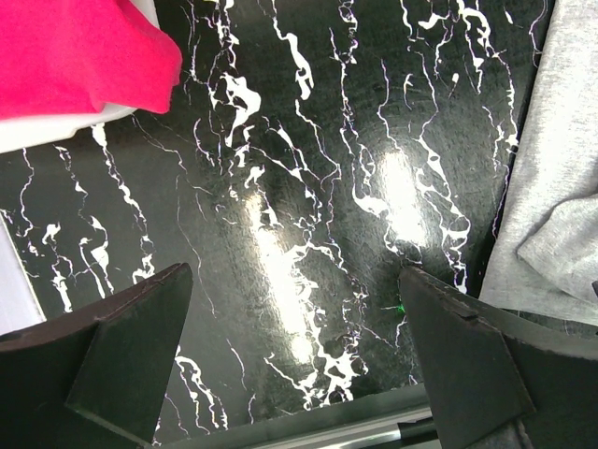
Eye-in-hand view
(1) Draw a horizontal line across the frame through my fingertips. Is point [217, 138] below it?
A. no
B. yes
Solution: A
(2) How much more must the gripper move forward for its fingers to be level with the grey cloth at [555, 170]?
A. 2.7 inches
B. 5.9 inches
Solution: B
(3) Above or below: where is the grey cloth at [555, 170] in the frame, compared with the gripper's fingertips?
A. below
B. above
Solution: B
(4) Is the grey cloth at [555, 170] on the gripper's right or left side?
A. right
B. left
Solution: A
